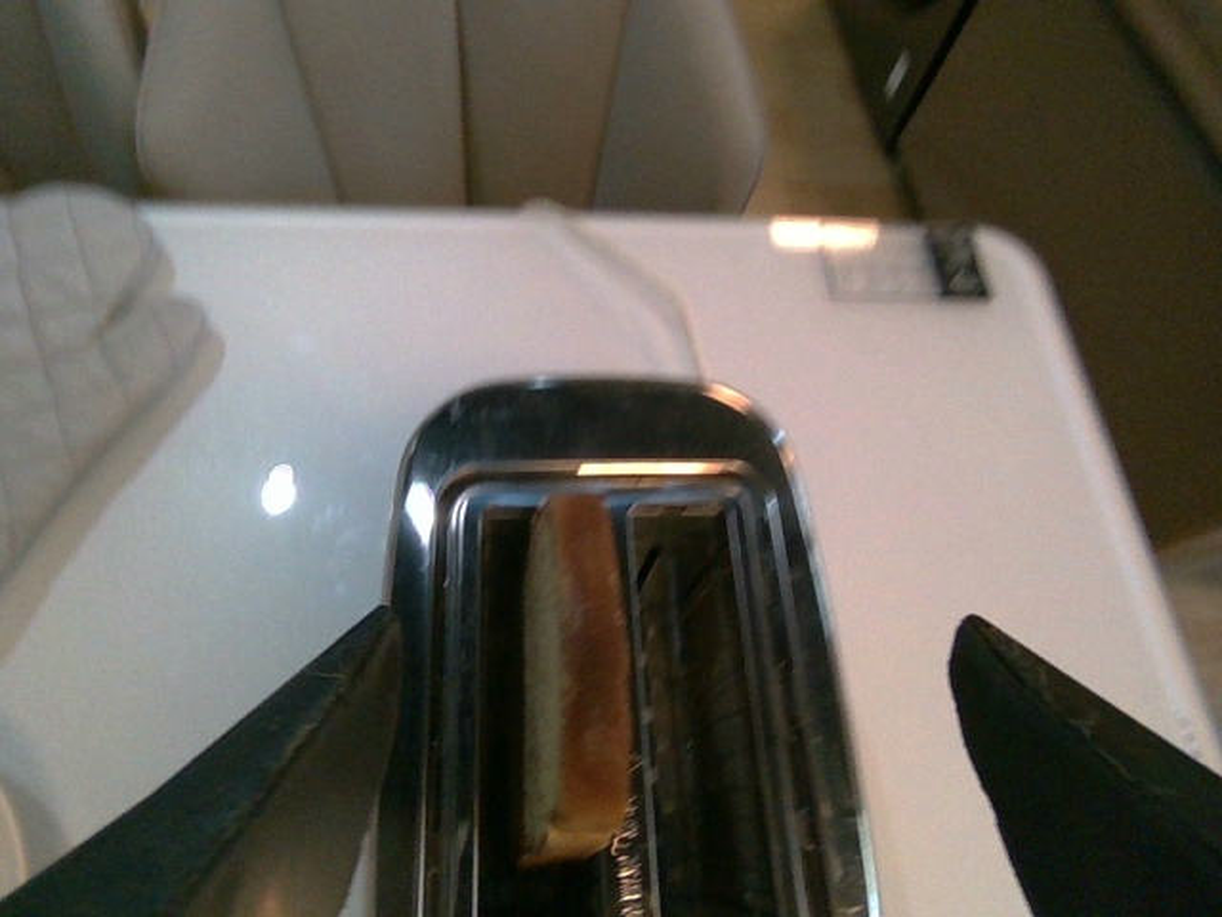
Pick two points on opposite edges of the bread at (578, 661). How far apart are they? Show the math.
Physical size ≈ 10.6 cm
Opposite edges: (574, 857), (582, 493)
Size in pixels = sqrt((582 - 574)^2 + (857 - 493)^2) = 364 px
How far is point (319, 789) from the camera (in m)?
0.077
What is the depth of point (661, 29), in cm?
61.2
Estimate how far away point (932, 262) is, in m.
0.606
